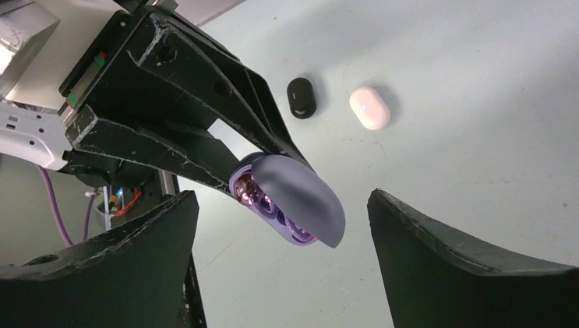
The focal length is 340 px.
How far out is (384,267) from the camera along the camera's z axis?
12.6cm

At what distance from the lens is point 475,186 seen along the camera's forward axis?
397 millimetres

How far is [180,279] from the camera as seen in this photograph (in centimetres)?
12.5

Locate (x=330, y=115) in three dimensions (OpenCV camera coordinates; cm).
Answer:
(5.8, -7.0, 48.6)

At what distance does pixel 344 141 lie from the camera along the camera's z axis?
1.534 ft

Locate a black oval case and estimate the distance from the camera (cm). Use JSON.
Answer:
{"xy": [301, 96], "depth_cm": 48.5}

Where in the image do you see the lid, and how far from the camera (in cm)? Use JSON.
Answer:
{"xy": [298, 195], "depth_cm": 15.6}

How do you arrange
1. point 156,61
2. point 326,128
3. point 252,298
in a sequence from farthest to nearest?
1. point 326,128
2. point 252,298
3. point 156,61

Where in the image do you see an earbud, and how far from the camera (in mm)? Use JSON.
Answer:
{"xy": [248, 189], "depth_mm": 176}

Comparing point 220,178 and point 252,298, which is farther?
point 252,298

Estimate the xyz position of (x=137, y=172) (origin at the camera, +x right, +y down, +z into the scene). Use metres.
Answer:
(-0.242, 0.014, 0.528)

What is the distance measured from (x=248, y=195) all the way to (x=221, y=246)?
1.084ft

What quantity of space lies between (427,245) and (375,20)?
0.494 meters

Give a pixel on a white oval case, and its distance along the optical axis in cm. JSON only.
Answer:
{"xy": [370, 107], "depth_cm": 44.3}

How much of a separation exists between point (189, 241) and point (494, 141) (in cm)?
39.8

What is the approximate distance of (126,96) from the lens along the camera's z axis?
0.508 feet

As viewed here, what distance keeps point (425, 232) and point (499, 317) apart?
3.5cm

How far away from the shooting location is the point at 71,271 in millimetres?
61

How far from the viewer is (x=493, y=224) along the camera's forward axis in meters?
0.379

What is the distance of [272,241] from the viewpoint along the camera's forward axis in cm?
45.8

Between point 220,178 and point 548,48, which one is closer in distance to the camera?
point 220,178
